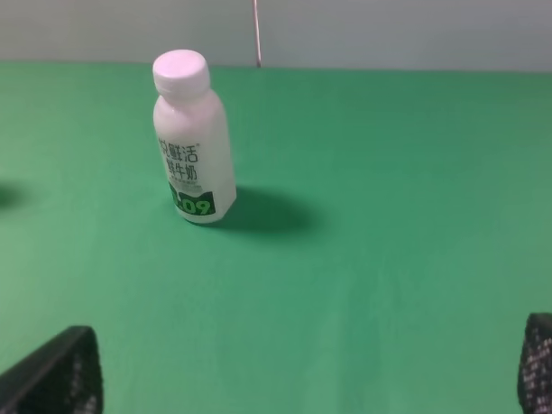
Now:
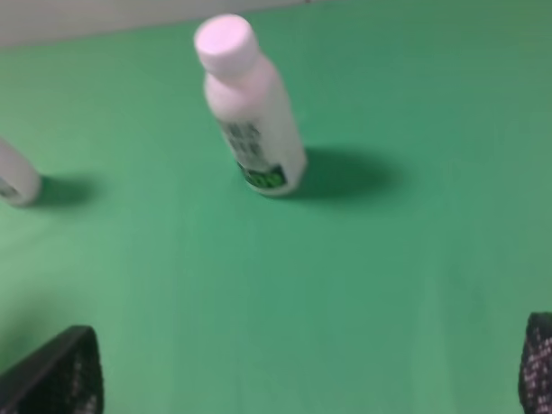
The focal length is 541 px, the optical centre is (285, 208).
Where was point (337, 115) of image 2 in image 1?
[270, 162]
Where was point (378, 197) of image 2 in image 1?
[296, 236]
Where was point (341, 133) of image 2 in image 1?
[271, 179]
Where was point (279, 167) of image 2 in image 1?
[210, 194]
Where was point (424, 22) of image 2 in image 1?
[356, 100]
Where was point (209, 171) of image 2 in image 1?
[142, 194]
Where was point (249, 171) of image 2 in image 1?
[180, 195]
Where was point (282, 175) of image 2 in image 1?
[212, 203]
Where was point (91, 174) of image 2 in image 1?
[22, 181]
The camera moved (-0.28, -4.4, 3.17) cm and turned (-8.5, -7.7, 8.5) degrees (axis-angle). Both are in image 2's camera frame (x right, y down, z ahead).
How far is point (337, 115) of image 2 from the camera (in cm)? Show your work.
Same point in image 1: (270, 162)
Lens distortion: small
Without the rotation = (270, 162) rotated by (8.5, 7.7, -8.5) degrees = (330, 77)
Disparity in y = 77 - 115 = -38 px
Pixels from centre = 77 - 208 = -131 px
Depth = (focal length × move down - pixels from centre × move ahead) / disparity = (541 × (-4.4) - (-131) × 3.17) / (-38) = (-2380.4 - (-415.27)) / (-38) = -1965.13 / (-38) = 51.7 cm
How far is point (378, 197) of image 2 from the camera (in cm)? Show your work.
Same point in image 1: (296, 236)
Lens distortion: small
Without the rotation = (296, 236) rotated by (8.5, 7.7, -8.5) degrees = (368, 148)
Disparity in y = 148 - 197 = -49 px
Pixels from centre = 148 - 208 = -60 px
Depth = (focal length × move down - pixels from centre × move ahead) / disparity = (541 × (-4.4) - (-60) × 3.17) / (-49) = (-2380.4 - (-190.2)) / (-49) = -2190.2 / (-49) = 44.7 cm
